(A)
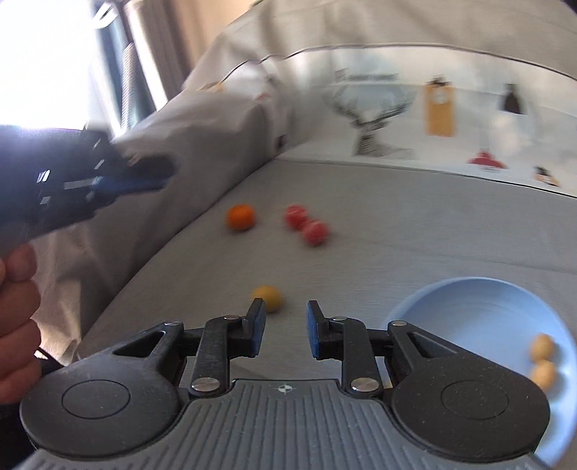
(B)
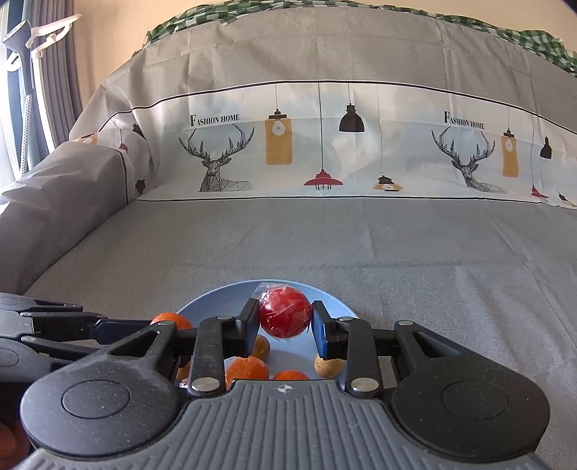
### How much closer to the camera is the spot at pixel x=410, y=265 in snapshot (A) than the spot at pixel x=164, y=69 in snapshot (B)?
277 millimeters

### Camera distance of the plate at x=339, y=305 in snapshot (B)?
259 millimeters

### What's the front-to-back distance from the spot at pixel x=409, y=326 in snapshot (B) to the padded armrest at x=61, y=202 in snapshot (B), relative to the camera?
266 millimeters

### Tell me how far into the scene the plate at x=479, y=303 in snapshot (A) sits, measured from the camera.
204 millimeters

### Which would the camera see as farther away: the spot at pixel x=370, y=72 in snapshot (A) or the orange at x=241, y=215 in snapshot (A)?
The spot at pixel x=370, y=72 in snapshot (A)

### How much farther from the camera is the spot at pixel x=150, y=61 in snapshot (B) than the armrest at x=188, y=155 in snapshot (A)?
197 millimeters

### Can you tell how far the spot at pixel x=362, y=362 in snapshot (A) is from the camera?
69 millimeters

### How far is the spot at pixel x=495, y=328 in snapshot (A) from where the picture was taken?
185 millimeters

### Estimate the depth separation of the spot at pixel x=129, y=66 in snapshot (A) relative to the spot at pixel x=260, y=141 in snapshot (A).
75 millimeters

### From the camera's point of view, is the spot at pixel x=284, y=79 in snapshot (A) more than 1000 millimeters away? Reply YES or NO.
NO

